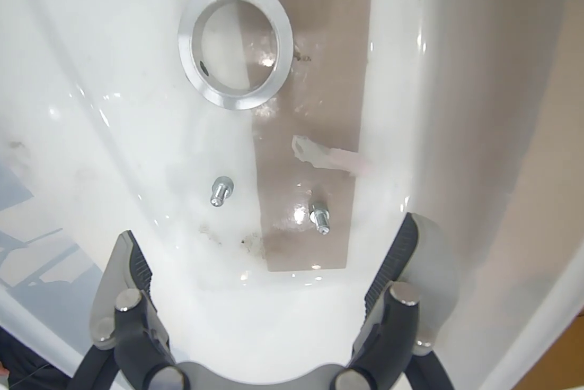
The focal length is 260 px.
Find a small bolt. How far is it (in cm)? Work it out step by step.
Pixel: (223, 186)
Endpoints: (220, 206), (224, 176)
Size in the image = sqrt((224 - 220)^2 + (206 - 176)^2) = 30 px
Actual size ≈ 1.9 cm
Depth = focal length * actual size / size in the image = 260 * 1.9 / 30 = 16.5 cm
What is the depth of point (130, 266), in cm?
9.9
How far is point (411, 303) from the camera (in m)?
0.077
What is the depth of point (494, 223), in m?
0.102
